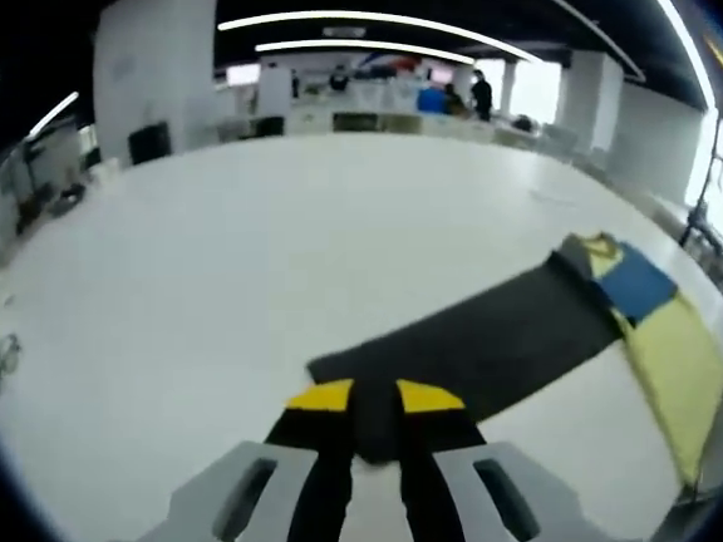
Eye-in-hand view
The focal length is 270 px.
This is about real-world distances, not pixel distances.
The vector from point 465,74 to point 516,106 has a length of 1.37 m.
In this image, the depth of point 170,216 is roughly 0.36 m.
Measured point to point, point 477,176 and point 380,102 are 1.89 m apart.
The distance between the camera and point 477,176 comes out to 0.56 m.
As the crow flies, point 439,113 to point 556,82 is 3.58 m.
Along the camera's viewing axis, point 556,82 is 2.96 m out.
